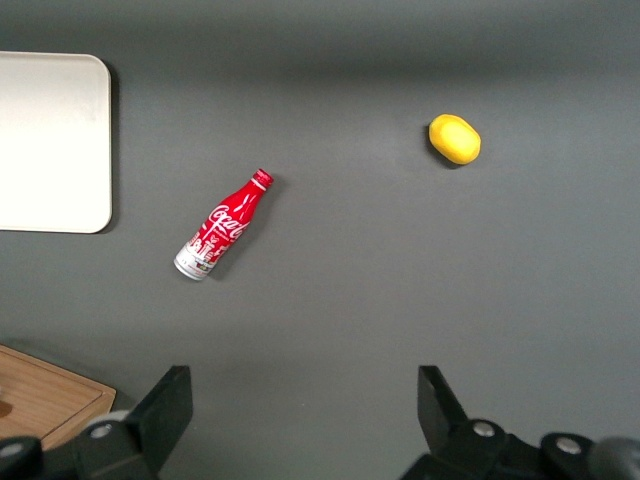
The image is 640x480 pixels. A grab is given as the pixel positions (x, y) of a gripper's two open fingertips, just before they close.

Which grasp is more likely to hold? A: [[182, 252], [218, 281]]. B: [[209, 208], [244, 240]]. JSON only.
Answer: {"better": "B", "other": "off_balance"}

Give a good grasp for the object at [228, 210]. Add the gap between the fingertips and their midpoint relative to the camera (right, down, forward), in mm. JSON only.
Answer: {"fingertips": [[209, 207], [247, 238]], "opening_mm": 73, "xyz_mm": [-146, -27, 587]}

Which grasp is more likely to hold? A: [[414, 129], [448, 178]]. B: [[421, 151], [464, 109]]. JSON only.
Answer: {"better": "B", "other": "slips"}

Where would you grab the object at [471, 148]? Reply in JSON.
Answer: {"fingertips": [[436, 159], [469, 121]]}

